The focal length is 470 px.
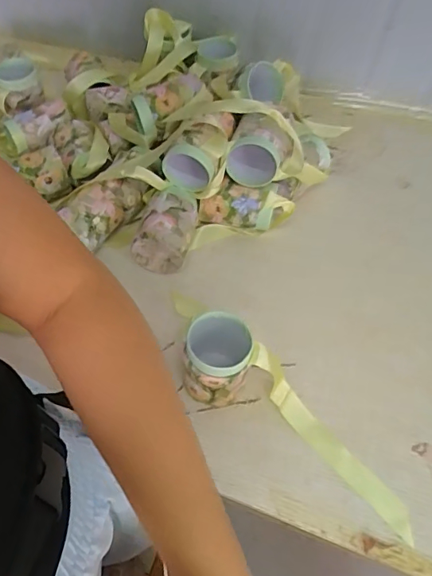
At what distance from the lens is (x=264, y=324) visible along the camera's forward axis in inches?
24.19

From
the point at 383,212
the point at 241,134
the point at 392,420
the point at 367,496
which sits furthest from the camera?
the point at 383,212

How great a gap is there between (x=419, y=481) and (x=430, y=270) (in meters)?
0.26

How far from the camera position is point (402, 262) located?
0.64 meters

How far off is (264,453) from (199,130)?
15.21 inches

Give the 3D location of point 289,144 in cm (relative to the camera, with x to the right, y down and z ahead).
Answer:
(9.3, -18.9, 62.9)

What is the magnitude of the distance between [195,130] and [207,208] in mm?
103

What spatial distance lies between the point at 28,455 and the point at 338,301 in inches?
16.99

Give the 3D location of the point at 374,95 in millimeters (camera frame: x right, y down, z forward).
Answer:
(275, -342, 865)

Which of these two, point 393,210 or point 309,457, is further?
point 393,210

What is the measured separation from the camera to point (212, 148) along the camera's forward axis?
586 millimetres

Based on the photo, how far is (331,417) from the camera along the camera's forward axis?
0.55 metres

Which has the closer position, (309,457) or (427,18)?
(309,457)

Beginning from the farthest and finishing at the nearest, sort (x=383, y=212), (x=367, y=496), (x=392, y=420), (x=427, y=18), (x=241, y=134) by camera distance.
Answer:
(x=427, y=18)
(x=383, y=212)
(x=241, y=134)
(x=392, y=420)
(x=367, y=496)

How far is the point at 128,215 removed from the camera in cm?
64.3

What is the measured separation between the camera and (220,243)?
2.214 feet

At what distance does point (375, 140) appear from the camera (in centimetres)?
81.7

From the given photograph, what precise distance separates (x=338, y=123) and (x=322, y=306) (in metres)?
0.39

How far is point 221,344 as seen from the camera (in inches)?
21.99

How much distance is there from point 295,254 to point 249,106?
20.5cm

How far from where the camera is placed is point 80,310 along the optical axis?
25.9 cm

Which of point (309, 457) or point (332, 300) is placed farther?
point (332, 300)

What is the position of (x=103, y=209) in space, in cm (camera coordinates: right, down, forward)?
(-14.9, -10.4, 60.4)
